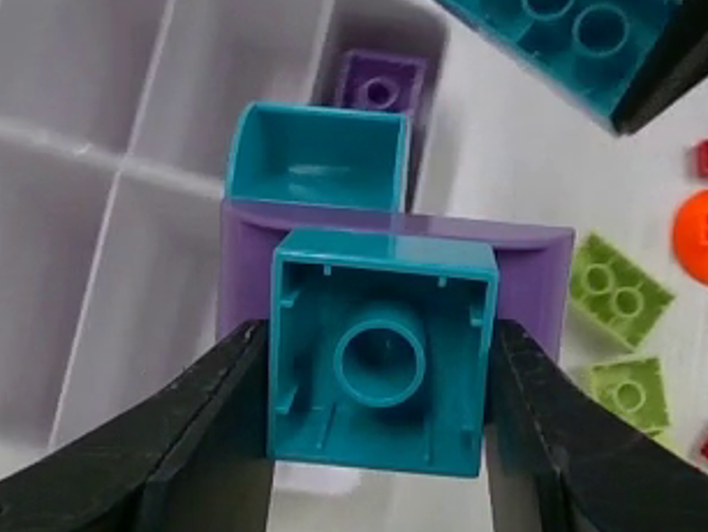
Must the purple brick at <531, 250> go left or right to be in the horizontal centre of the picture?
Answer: Left.
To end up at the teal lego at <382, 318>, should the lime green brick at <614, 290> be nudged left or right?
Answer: Left.
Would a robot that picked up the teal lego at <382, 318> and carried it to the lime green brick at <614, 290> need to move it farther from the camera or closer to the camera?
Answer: Farther.
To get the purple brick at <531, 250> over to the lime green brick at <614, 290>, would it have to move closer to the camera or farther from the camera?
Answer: Farther.
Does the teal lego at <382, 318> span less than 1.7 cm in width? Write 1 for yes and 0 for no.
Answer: 0
